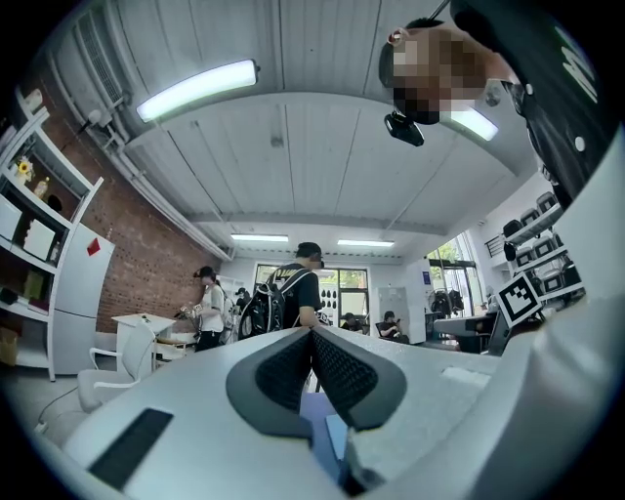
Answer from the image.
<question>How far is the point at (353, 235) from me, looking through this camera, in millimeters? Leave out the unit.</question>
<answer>3626</answer>
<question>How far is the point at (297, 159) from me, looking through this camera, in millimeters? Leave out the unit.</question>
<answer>1791</answer>
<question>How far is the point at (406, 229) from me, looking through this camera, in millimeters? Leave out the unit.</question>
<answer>2868</answer>
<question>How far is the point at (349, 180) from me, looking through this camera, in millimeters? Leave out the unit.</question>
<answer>2061</answer>
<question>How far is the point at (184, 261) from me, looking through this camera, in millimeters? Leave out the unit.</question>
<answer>2869</answer>
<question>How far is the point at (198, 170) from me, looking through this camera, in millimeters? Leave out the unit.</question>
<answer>1833</answer>
